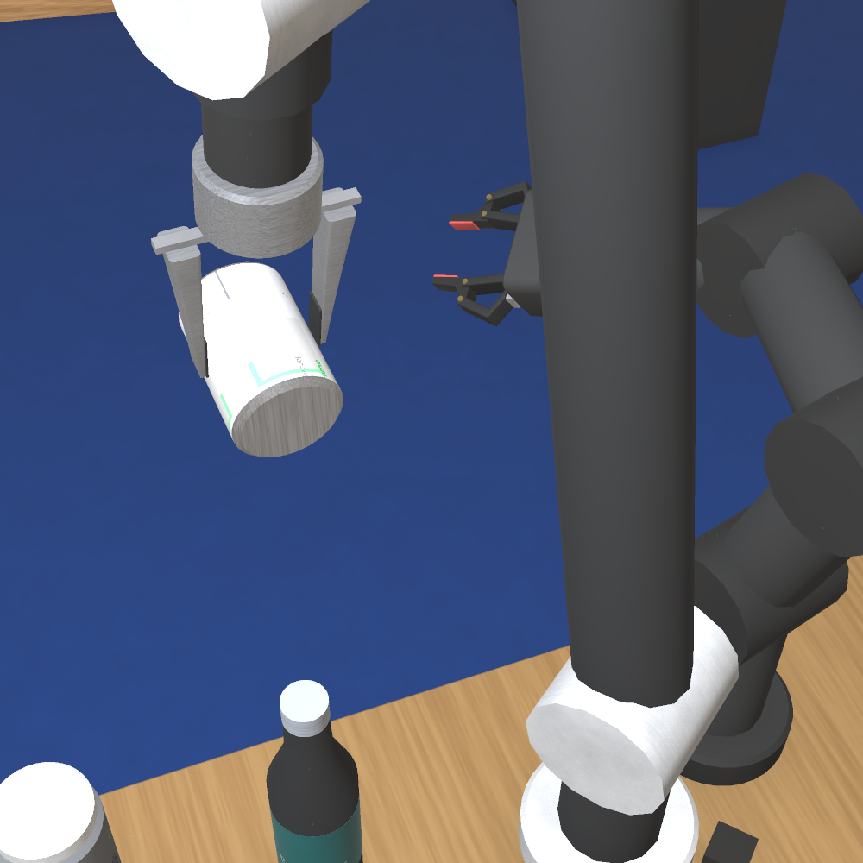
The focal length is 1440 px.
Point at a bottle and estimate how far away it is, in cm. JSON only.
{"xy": [313, 784], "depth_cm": 91.1}
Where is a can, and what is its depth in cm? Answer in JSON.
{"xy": [264, 362], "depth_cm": 87.8}
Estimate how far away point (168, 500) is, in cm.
223.7
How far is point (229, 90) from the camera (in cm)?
67.6
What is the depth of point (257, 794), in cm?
108.8
